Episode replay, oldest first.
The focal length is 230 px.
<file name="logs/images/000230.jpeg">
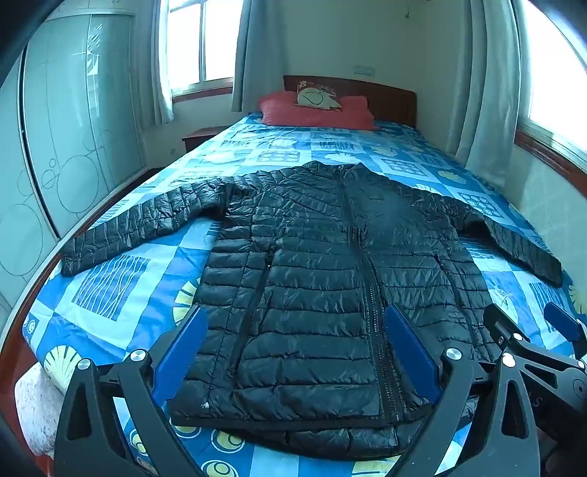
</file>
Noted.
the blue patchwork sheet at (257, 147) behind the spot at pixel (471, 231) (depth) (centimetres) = 47.0
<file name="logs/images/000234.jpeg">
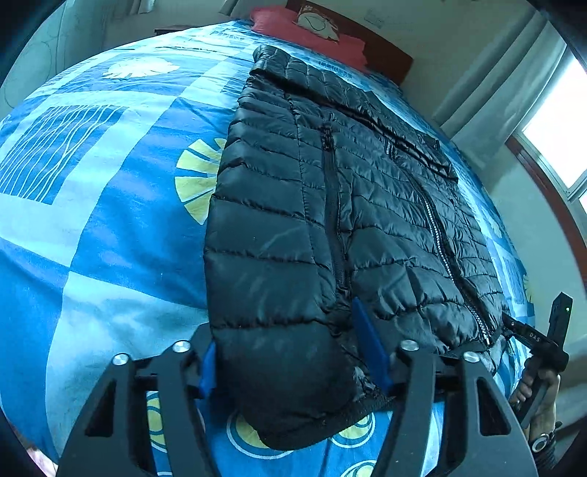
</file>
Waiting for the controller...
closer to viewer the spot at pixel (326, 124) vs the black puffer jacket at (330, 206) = black puffer jacket at (330, 206)
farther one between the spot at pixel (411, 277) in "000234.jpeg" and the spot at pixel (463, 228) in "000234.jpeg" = spot at pixel (463, 228) in "000234.jpeg"
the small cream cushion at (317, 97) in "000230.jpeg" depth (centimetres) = 134.7
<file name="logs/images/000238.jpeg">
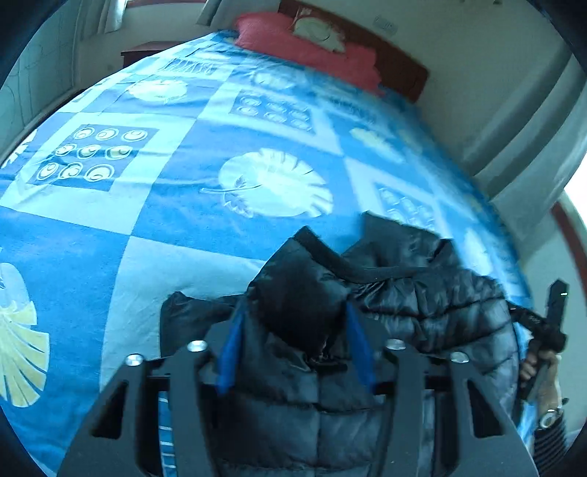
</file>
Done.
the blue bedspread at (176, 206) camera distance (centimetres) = 18.1
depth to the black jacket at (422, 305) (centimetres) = 16.5
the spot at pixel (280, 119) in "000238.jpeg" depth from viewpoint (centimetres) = 35.5
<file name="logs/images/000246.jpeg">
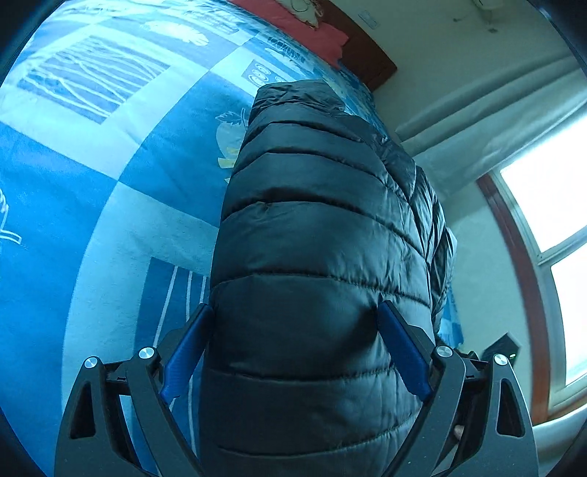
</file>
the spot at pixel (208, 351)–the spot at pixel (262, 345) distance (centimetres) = 3.2
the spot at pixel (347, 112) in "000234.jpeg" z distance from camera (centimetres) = 32.2
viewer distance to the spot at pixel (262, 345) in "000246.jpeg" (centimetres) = 9.0
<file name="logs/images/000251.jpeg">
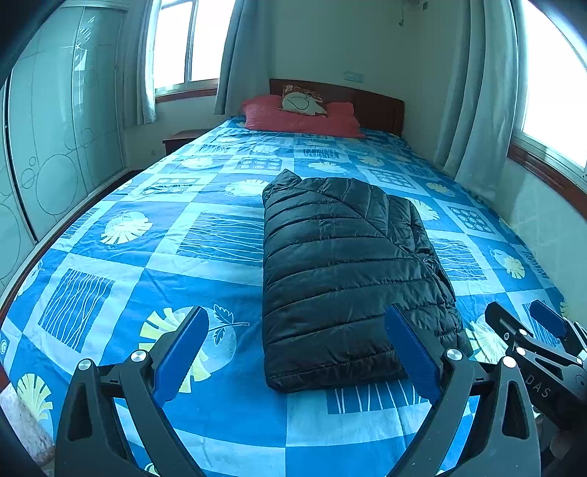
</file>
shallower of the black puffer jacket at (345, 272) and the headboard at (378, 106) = black puffer jacket
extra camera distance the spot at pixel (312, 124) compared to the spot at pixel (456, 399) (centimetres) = 128.8
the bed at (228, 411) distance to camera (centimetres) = 18.1
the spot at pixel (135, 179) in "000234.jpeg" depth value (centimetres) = 12.9
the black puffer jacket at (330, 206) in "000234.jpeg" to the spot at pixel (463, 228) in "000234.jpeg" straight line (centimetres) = 30.7
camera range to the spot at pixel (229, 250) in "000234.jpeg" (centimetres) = 11.1
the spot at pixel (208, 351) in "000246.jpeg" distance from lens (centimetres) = 9.9
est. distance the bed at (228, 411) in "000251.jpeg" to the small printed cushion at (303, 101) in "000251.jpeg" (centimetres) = 164.5
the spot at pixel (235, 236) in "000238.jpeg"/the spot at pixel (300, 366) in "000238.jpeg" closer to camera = spot at pixel (300, 366) in "000238.jpeg"
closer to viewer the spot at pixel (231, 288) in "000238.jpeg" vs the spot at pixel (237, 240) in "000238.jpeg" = spot at pixel (231, 288) in "000238.jpeg"
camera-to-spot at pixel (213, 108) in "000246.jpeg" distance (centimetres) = 20.5
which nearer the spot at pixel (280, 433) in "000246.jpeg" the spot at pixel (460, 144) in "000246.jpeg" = spot at pixel (280, 433) in "000246.jpeg"
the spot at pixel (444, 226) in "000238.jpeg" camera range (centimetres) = 38.1
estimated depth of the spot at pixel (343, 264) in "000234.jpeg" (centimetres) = 14.2
